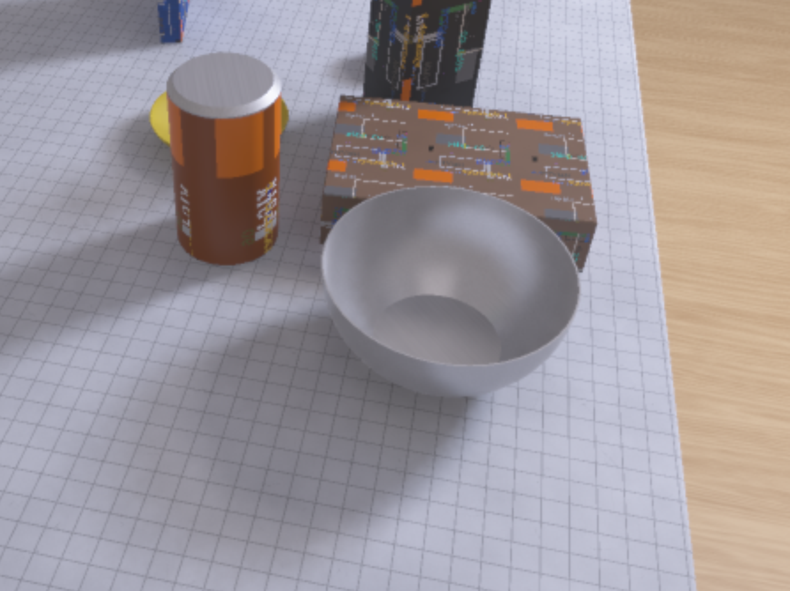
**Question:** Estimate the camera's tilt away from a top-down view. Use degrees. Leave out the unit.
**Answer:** 45

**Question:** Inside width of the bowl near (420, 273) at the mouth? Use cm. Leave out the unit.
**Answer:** 14

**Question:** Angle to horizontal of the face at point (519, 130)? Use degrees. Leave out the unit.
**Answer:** 0

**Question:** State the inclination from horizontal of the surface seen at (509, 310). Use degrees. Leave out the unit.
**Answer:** 46

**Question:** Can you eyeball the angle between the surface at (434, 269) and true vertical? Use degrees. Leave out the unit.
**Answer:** 43

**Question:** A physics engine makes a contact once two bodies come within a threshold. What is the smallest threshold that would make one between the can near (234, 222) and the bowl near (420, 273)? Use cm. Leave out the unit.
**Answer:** 6

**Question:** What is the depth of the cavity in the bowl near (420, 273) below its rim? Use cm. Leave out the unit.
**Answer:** 6

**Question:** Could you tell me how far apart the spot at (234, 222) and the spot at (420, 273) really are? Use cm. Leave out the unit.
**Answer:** 12

